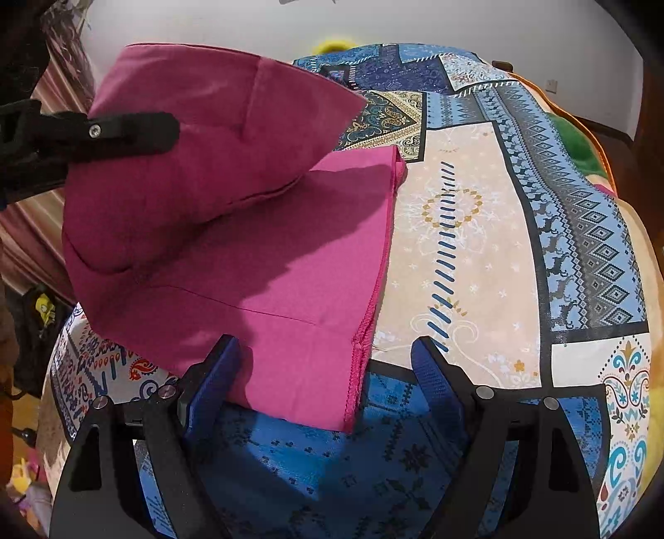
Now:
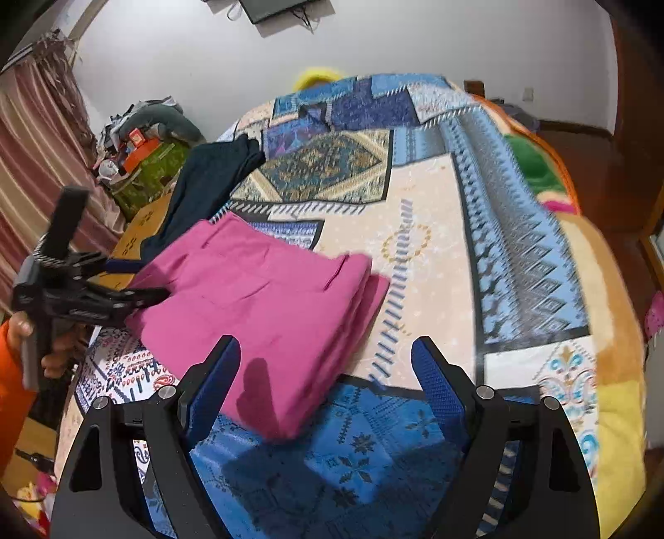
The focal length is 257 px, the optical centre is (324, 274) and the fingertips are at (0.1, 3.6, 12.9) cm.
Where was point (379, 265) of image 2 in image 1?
[421, 229]
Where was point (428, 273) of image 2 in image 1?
[482, 242]
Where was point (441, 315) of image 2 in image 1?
[501, 292]
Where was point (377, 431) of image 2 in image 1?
[432, 440]
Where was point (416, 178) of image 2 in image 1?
[455, 142]
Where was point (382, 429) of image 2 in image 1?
[440, 438]
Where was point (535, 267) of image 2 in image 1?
[599, 249]
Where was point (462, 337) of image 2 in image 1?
[526, 321]
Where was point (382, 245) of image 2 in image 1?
[422, 208]
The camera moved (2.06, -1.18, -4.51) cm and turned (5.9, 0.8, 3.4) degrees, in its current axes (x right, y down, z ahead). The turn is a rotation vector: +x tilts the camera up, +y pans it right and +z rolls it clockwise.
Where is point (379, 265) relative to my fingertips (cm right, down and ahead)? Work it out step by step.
Same point in image 1: (421, 229)
Lens distortion: too large to triangulate
Depth ≈ 24.1 cm
Right of the camera = (x - centre x) * depth / focal length = (379 - 324) * 24.1 / 257 = 5.2 cm
Down from the camera = (y - centre y) * depth / focal length = (265 - 274) * 24.1 / 257 = -0.8 cm
Offset = (right, down, depth) - fingertips = (5.2, -0.8, 24.1) - (0.1, 3.6, 12.9) = (5.1, -4.4, 11.2) cm
Between the fingers? no
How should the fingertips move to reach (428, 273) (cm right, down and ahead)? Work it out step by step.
Same point in image 1: (482, 242)
Lens distortion: too large to triangulate
Depth ≈ 20.2 cm
Right of the camera ≈ 8.7 cm
Down from the camera ≈ -0.1 cm
Offset = (right, down, depth) - fingertips = (8.7, -0.1, 20.2) - (0.1, 3.6, 12.9) = (8.6, -3.7, 7.3) cm
Between the fingers? no
